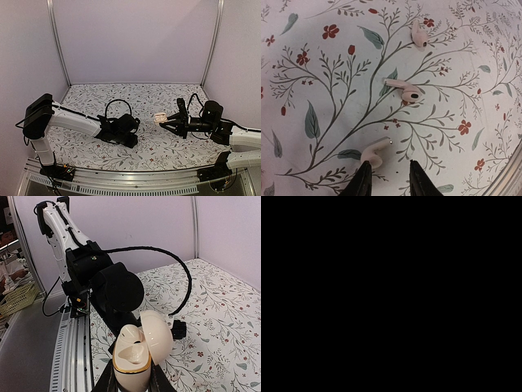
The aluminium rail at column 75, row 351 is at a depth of 38 centimetres.
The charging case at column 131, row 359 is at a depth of 7 centimetres.
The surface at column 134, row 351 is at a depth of 8 centimetres.
